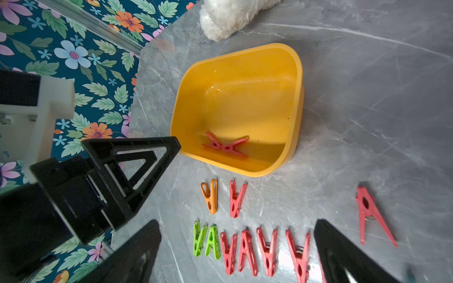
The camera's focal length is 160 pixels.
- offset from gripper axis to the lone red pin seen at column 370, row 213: 14.5 cm right, 5.4 cm down
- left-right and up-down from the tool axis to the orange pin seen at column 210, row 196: 4.1 cm left, 13.3 cm down
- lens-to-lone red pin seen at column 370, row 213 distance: 16.8 cm
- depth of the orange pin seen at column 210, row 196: 29.4 cm
